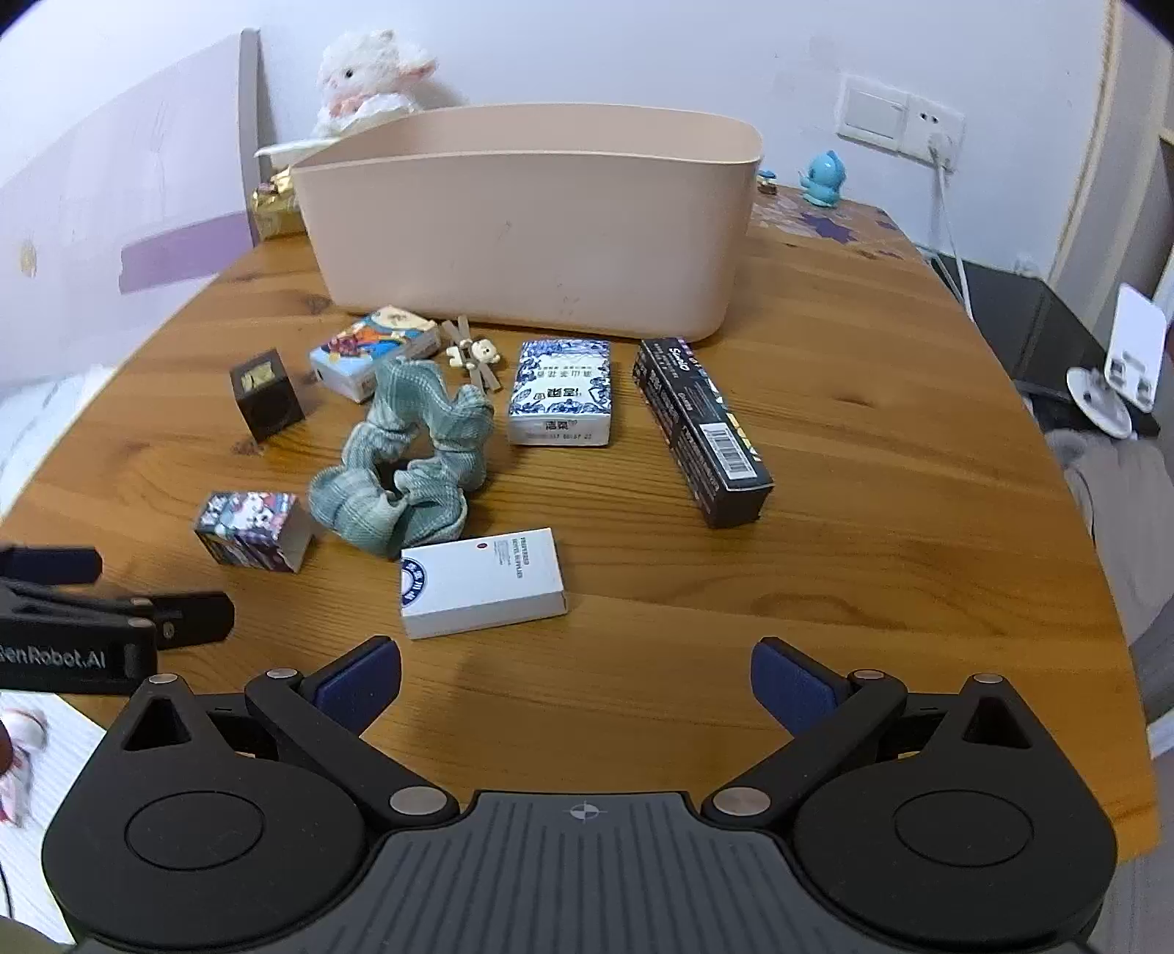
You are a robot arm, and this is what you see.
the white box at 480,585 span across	1.3 inches
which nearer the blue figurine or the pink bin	the pink bin
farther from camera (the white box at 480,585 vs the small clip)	the small clip
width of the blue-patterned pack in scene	1.9 inches
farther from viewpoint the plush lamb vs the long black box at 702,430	the plush lamb
